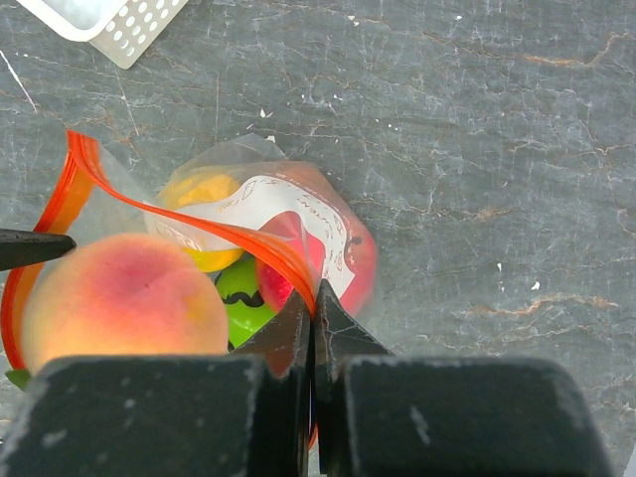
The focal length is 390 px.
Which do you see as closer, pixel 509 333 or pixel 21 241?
pixel 21 241

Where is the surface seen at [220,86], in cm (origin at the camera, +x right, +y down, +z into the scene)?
(-9.2, -14.3, 36.2)

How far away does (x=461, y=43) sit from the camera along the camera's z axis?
389mm

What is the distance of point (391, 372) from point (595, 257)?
48.2 cm

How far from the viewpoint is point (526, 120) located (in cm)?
40.0

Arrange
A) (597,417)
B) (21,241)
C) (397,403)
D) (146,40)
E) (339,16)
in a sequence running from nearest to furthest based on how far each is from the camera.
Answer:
(397,403) < (21,241) < (146,40) < (339,16) < (597,417)

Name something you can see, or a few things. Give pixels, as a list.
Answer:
- zipper strip (200, 224)
- yellow fruit (204, 194)
- bright green fruit (239, 299)
- red apple (360, 266)

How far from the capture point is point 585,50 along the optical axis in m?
0.406

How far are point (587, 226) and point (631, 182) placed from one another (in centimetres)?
7.0

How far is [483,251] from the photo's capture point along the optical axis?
0.399m

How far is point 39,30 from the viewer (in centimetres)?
34.1

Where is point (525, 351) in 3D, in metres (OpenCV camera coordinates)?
(0.221, 0.119, 0.409)

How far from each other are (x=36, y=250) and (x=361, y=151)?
29.0 centimetres

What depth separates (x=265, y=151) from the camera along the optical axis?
369 mm

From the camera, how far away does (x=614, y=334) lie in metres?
0.422

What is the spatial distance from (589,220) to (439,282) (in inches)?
7.14

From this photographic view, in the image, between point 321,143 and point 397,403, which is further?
point 321,143

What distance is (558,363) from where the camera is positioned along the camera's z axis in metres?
0.415
